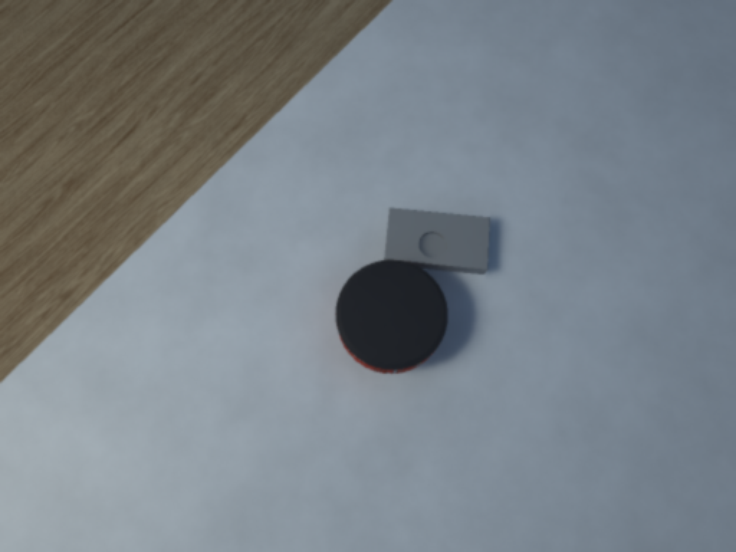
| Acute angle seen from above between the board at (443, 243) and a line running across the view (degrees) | 6° |
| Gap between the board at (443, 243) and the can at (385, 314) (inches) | 0.2 inches |
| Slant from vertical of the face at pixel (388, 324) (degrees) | 90° |
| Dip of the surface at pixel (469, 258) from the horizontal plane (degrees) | 0° |
